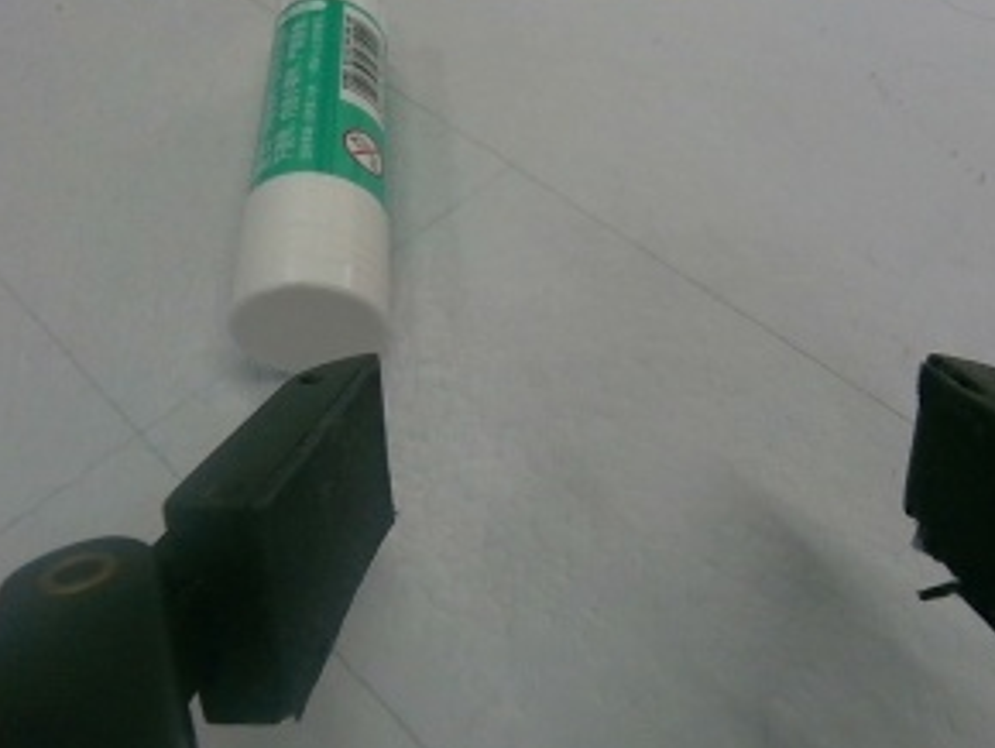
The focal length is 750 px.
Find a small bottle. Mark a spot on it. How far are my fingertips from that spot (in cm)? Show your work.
Where the fingertips would meet: at (641, 403), depth ≈ 11.2 cm
Small bottle: at (307, 313), depth ≈ 11.9 cm
Forward = object depth − fingertip depth = 11.9 − 11.2 = 0.7 cm
Right of the fingertips ≈ -5.3 cm
Down from the fingertips ≈ -1.4 cm
Straight-line distance = √(forward² + right² + down²) = √(0.7² + (-5.3)² + (-1.4)²) = 5.5 cm
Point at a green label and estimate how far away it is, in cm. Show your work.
Position in the image: (324, 135)
Edge pixels: (269, 87), (381, 102)
Span in pixels = √((381 − 269)² + (102 − 87)²) = 113 px
Physical span ≈ 2.1 cm
Distance = focal length × physical span ÷ span in pixels = 750 × 2.1 ÷ 113 = 13.9 cm
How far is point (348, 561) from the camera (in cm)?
8.1
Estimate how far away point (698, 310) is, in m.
0.15
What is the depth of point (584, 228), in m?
0.16
